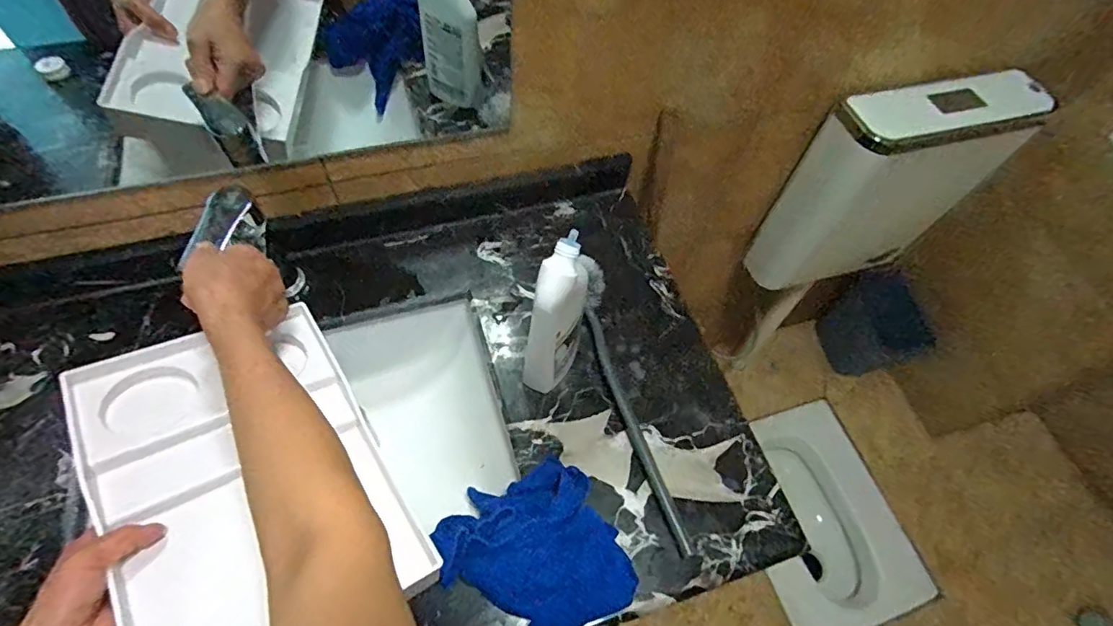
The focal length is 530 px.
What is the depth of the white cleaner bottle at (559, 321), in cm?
55.2
